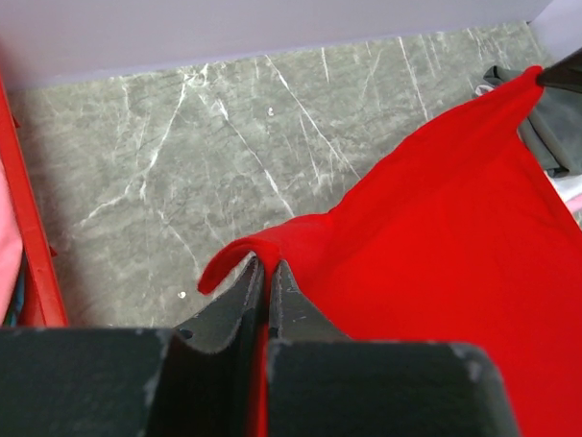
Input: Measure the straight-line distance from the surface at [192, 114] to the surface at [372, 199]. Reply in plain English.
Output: Somewhere around 24.2 centimetres.
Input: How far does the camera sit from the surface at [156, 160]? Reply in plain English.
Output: That's 41.4 centimetres.
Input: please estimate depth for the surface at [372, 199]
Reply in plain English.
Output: The camera is 47.1 centimetres from the surface at [372, 199].
